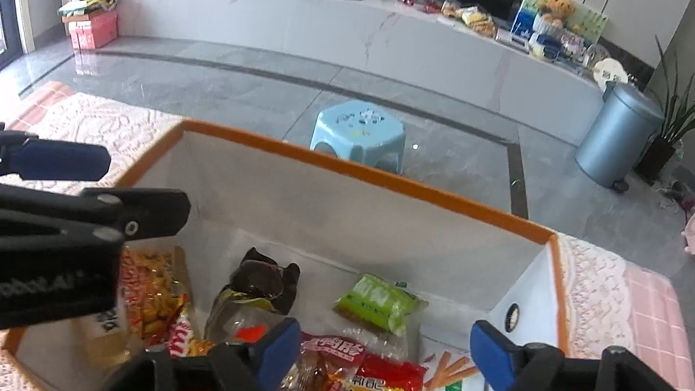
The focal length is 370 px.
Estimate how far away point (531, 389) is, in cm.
7.0
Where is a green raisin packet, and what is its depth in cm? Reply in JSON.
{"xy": [380, 303], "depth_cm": 26.2}
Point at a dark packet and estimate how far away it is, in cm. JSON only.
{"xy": [262, 284], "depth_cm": 26.9}
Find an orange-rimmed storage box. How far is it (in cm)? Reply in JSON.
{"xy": [373, 176], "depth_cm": 24.3}
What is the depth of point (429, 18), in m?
1.284
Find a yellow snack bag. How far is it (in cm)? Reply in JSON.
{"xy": [149, 296], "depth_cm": 21.4}
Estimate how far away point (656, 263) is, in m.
1.118
